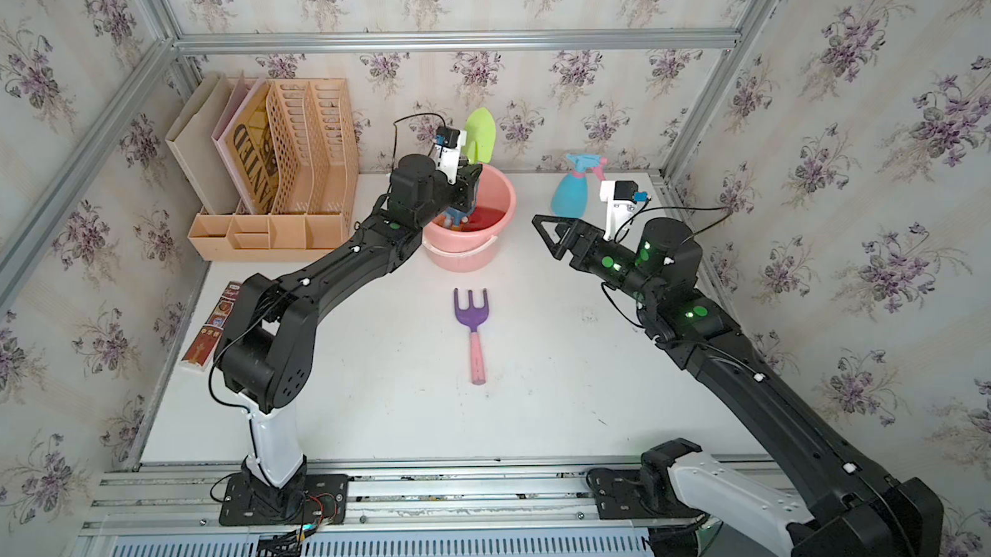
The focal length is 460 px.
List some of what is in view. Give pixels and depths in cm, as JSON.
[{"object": "purple rake pink handle", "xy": [473, 315], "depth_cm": 95.4}, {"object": "yellow lettered book", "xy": [246, 143], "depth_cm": 94.9}, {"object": "pink folder", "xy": [243, 95], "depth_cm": 95.0}]
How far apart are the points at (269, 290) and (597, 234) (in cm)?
43.3
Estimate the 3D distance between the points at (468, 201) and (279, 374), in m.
0.410
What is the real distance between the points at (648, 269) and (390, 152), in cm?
79.7
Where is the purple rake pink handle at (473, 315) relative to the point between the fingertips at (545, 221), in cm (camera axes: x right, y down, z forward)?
-9.8, 19.9, 22.0
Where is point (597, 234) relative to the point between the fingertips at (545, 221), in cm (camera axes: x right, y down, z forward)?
4.8, 1.6, -10.0
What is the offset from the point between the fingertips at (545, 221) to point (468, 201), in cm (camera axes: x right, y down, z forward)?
-12.2, -3.3, 3.8
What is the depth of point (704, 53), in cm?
102.0
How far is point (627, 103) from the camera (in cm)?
112.4
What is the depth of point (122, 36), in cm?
83.1
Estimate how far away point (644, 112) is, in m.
1.142
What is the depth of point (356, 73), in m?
1.059
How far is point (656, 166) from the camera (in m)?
1.279
